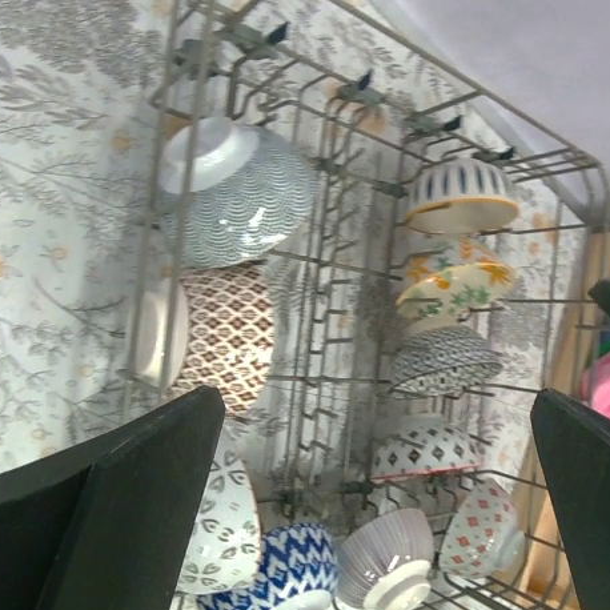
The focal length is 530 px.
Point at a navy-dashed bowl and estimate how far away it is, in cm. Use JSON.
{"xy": [458, 193], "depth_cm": 46.5}
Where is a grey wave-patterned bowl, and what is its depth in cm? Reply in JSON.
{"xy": [245, 200], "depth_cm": 31.9}
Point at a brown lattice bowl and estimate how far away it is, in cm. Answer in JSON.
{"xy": [225, 333], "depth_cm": 31.9}
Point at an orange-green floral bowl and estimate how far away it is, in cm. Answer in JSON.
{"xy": [454, 287], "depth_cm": 52.5}
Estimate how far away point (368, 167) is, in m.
0.545
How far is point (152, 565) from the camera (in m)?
0.107
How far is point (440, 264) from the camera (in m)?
0.470
